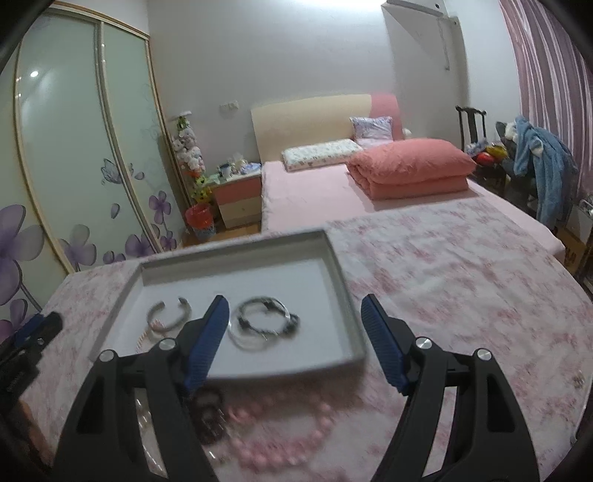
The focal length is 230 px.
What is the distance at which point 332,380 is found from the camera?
17.4cm

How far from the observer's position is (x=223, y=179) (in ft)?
6.256

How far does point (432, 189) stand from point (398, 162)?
254mm

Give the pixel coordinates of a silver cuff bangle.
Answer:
[169, 315]

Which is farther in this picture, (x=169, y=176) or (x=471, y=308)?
(x=169, y=176)

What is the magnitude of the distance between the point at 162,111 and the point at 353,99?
187.5 centimetres

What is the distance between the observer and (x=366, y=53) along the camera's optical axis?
1621 mm

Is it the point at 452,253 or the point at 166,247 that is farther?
the point at 166,247

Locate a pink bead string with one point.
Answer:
(285, 434)

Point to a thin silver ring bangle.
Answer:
[256, 326]

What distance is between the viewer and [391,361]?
7.4cm

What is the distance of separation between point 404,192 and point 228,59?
1954 millimetres

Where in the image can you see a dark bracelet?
(209, 415)

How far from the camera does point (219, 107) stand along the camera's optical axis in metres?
1.809

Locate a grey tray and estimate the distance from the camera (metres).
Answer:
(350, 329), 0.210 metres

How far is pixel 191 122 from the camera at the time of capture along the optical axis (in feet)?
6.012

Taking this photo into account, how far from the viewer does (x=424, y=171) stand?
1.001 m

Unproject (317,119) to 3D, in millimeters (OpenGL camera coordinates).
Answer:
(207, 1150, -1912)

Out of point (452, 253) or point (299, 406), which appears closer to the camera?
point (299, 406)

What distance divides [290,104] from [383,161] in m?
1.264

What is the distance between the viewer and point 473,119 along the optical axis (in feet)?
5.160

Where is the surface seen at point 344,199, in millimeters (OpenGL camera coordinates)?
(266, 232, -1204)
